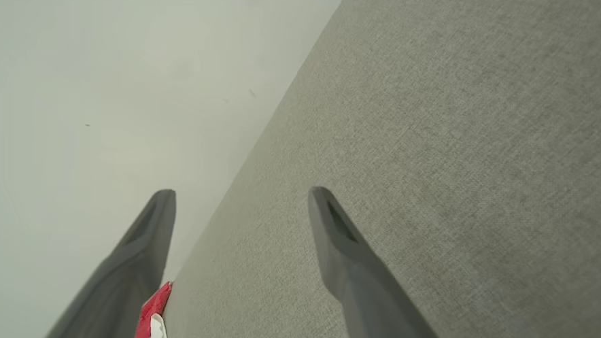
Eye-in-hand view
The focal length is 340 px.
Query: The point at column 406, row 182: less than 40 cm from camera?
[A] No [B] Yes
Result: [B] Yes
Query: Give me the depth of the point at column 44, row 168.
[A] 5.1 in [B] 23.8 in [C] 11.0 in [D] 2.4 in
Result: [B] 23.8 in
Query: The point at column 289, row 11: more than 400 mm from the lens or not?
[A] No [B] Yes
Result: [B] Yes
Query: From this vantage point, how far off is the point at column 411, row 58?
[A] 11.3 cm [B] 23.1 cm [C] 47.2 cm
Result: [B] 23.1 cm
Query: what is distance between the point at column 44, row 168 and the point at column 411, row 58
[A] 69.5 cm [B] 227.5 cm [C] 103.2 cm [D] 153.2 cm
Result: [A] 69.5 cm
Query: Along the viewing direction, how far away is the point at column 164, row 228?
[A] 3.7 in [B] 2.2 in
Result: [A] 3.7 in
